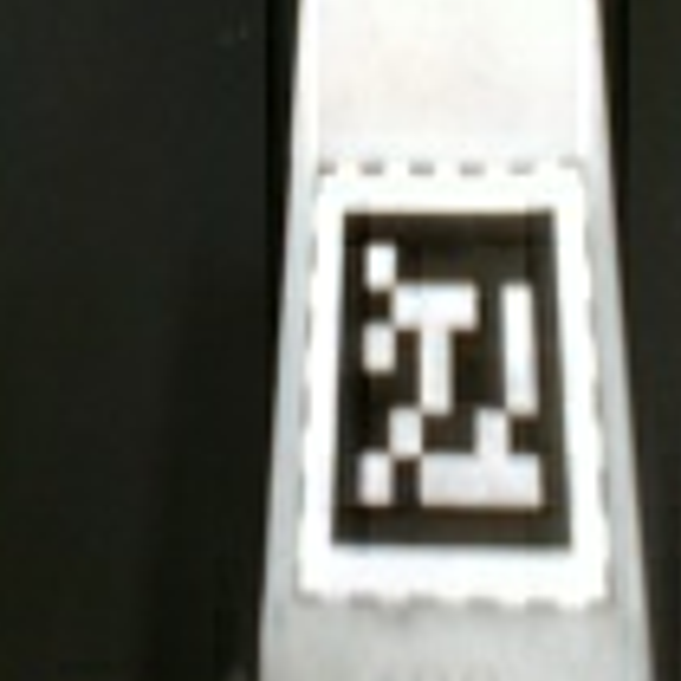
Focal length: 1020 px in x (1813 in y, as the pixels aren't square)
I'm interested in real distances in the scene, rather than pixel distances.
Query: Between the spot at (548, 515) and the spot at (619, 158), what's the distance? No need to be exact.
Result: 7 cm
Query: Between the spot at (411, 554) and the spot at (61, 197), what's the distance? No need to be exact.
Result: 8 cm
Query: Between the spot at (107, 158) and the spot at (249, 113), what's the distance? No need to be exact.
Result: 2 cm
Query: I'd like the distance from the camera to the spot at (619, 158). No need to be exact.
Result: 14 cm
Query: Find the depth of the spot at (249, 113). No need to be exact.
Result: 14 cm
